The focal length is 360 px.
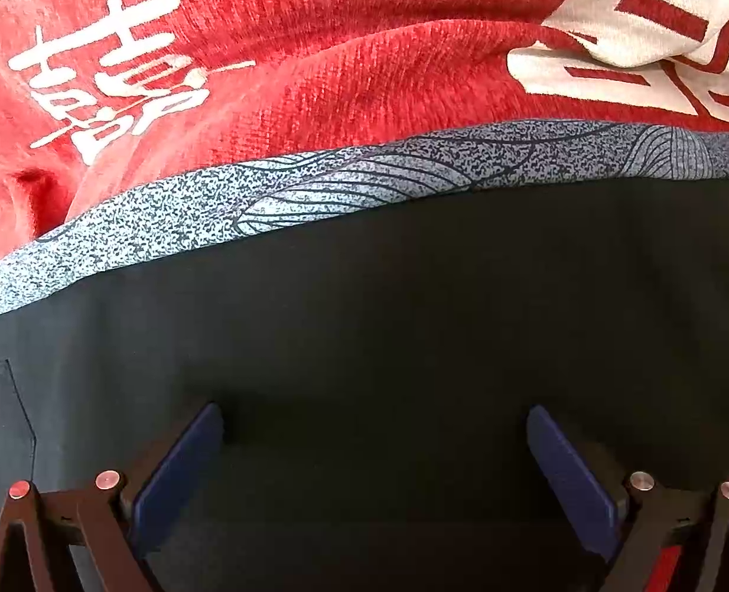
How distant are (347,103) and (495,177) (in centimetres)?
7.9

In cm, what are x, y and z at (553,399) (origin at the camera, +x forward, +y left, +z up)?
(11.0, -6.5, -3.6)

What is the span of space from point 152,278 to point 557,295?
16.6 centimetres

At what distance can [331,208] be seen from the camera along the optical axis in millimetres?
140

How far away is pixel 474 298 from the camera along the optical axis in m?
0.12

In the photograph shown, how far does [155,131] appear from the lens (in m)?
0.20

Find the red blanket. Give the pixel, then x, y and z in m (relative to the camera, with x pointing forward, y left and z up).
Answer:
(280,12), at (0.142, 0.044, 0.146)

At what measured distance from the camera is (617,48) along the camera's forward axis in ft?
0.51

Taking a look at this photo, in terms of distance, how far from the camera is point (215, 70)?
195mm

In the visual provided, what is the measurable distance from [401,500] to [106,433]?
0.12 meters

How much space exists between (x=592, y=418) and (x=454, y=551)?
2.59 inches

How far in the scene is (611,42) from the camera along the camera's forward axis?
154mm

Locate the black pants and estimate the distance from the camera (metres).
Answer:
(399, 319), 0.124 metres

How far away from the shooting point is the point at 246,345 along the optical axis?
0.12 m

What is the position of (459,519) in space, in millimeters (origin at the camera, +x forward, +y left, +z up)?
(94, -29, -68)

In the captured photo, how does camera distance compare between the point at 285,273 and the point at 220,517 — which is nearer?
the point at 220,517

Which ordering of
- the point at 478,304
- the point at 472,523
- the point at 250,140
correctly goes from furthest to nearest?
1. the point at 250,140
2. the point at 478,304
3. the point at 472,523

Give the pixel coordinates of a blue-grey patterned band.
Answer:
(369, 178)

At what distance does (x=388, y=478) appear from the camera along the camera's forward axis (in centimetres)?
10.2
